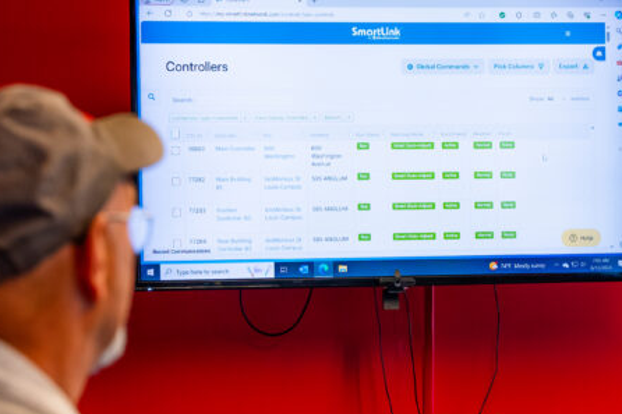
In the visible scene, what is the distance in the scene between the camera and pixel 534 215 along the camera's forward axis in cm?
289

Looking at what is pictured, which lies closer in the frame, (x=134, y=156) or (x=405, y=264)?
(x=134, y=156)

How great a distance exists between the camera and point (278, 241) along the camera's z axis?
2.77 metres

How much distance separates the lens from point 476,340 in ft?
10.1

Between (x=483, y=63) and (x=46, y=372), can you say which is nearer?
(x=46, y=372)

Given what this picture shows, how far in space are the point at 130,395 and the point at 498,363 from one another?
1.00 m

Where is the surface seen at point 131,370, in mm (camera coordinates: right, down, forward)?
(-467, 426, 2899)

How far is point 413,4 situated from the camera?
114 inches

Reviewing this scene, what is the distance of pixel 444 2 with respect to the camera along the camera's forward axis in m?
2.92

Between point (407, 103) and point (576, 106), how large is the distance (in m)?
0.44

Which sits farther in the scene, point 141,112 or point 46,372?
point 141,112

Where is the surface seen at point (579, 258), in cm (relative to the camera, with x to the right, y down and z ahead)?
(68, 13, 290)

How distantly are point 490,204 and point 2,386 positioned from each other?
6.54 feet

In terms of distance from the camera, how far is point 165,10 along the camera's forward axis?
2772mm

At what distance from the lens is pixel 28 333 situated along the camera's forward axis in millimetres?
1121

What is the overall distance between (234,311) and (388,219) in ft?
1.60

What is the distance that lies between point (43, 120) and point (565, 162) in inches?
79.5

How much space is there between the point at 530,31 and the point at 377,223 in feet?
2.12

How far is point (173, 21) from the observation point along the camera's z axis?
9.10ft

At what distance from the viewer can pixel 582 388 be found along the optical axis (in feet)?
10.2

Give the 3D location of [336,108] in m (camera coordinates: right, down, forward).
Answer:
(0.06, -0.25, 2.83)
